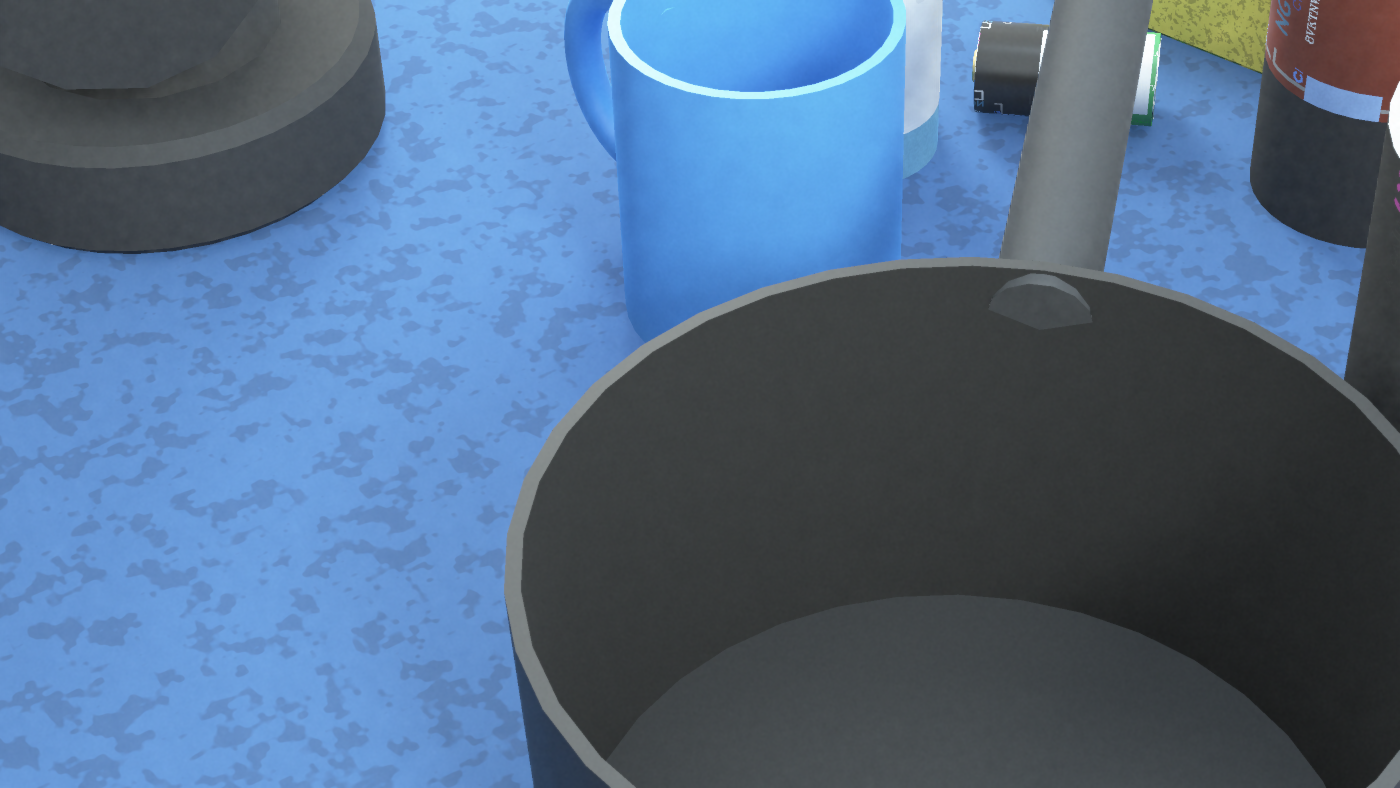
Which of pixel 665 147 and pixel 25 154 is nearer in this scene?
pixel 665 147

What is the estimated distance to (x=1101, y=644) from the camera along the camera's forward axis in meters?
0.563

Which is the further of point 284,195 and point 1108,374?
point 284,195

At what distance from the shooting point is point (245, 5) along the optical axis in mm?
650

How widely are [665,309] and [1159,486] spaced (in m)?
0.151

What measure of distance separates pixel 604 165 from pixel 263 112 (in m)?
0.097

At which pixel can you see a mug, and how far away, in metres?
[743,155], 0.598 metres

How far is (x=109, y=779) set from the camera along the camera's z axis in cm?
54.8

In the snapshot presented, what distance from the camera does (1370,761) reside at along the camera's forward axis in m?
0.503

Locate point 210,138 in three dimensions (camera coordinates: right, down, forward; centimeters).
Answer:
(-12.8, -6.7, 67.3)

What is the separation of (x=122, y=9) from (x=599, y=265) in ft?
0.456

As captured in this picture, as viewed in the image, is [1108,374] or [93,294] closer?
[1108,374]

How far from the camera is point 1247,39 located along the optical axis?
73.5 centimetres

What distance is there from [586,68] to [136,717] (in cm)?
21.6

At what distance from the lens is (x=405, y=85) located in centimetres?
75.1

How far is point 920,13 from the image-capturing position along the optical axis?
676mm

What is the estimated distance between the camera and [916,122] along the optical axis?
2.289 feet

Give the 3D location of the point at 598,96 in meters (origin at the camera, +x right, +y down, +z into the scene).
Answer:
(-0.027, -0.079, 0.680)
